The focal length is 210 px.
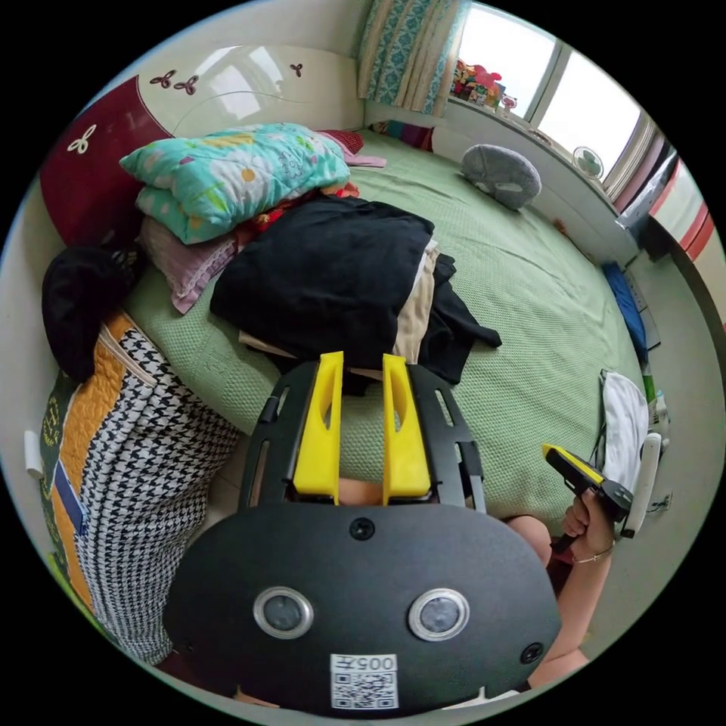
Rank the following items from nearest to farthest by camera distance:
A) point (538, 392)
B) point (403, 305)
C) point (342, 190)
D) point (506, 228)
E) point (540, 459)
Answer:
1. point (403, 305)
2. point (540, 459)
3. point (538, 392)
4. point (342, 190)
5. point (506, 228)

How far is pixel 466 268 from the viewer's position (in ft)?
1.571

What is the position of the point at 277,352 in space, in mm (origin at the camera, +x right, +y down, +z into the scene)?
(-140, -25, 317)

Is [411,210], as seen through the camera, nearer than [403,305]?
No

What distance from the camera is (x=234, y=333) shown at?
1.102ft

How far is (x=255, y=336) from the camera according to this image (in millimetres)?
311

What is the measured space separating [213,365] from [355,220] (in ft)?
1.263

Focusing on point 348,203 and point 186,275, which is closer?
point 186,275

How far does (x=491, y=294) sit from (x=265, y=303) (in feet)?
1.677

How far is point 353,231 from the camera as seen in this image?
13.37 inches

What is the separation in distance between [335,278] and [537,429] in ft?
1.679

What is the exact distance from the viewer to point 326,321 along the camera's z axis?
291mm

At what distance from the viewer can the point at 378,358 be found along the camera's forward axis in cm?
28.3

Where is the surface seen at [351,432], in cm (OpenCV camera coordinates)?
(-2.4, 10.1, 32.8)

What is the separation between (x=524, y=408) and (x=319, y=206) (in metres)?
0.643

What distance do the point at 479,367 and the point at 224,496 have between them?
3.193ft

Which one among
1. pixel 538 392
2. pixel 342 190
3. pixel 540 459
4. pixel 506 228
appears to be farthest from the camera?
pixel 506 228

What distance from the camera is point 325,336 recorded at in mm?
293

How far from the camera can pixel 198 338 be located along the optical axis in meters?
0.322

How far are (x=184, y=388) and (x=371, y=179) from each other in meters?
0.915

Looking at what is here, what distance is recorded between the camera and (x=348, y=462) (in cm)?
32.3

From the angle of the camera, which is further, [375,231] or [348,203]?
[348,203]

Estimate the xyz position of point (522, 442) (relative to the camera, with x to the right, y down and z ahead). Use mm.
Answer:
(320, 152, 350)
